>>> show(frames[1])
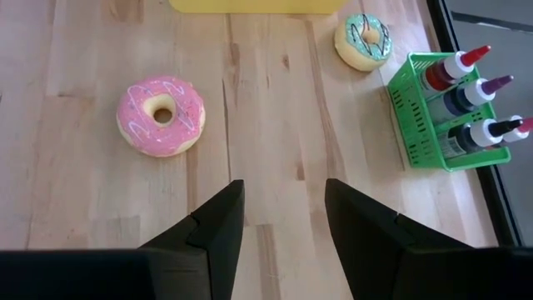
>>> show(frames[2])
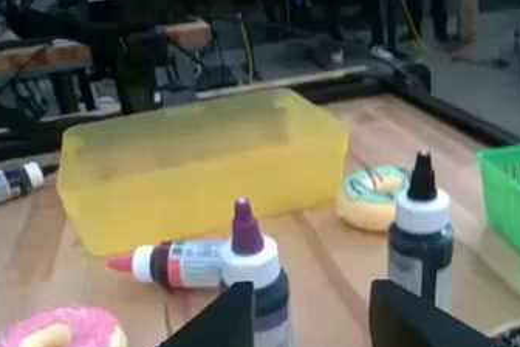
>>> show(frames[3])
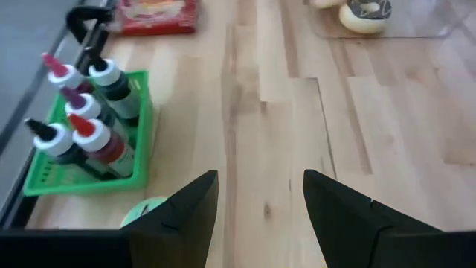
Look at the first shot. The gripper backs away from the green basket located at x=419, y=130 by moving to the left.
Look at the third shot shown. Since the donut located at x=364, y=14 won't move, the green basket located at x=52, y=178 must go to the right in the image to meet it.
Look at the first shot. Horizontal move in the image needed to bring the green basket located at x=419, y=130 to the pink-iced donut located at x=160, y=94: left.
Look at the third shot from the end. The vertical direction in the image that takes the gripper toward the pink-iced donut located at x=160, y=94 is up.
